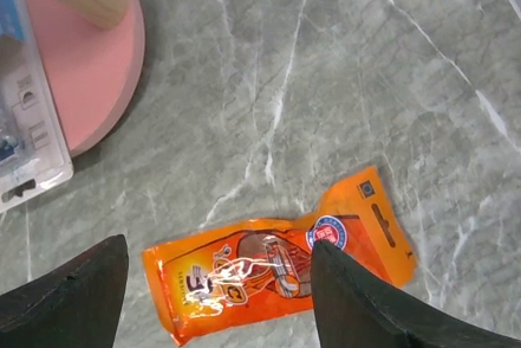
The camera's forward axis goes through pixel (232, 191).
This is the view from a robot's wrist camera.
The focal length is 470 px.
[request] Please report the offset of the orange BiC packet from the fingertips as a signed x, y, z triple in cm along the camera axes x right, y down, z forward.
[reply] (0.9, 3.6, 15.8)
